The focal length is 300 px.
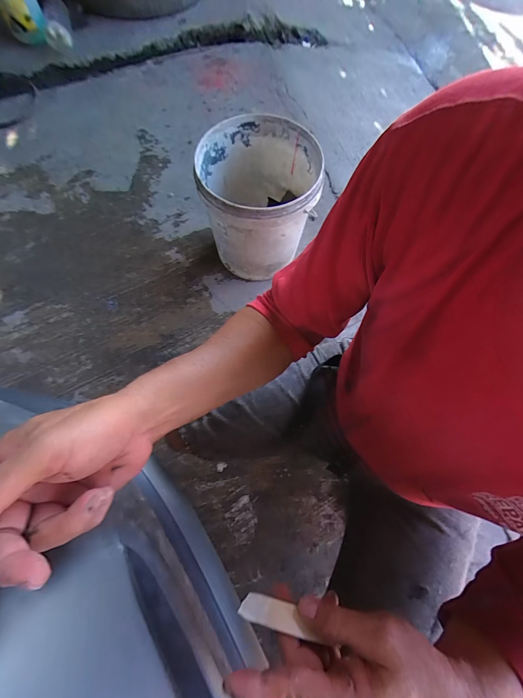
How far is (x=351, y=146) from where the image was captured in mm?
1203

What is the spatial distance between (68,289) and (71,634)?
3.007ft

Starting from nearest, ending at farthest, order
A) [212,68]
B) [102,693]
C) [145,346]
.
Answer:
[102,693]
[145,346]
[212,68]

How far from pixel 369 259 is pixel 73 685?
370mm

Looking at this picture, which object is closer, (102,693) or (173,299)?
(102,693)

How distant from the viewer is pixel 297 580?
705mm

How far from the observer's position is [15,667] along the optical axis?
0.596ft

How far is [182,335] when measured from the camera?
2.894 ft

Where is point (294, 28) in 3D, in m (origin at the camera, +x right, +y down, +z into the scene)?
(0.173, -1.693, 1.604)

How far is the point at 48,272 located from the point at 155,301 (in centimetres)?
34.2

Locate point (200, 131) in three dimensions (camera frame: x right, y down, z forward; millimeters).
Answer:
(-234, -827, 1154)

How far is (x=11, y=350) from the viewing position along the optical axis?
84.6 centimetres

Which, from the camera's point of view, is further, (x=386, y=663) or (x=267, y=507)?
(x=267, y=507)

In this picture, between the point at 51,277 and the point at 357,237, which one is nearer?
the point at 357,237

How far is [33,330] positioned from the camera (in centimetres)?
86.6

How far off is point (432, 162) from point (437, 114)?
0.030 metres

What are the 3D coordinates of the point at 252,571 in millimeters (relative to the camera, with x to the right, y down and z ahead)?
(-22, 524, 713)

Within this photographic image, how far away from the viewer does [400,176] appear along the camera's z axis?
215 mm

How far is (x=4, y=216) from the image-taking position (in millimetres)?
986

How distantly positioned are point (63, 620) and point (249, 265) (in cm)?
78.8

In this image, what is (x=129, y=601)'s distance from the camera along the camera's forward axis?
0.247 metres

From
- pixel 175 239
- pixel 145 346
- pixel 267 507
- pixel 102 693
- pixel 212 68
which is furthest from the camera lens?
pixel 212 68

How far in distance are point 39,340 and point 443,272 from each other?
996mm
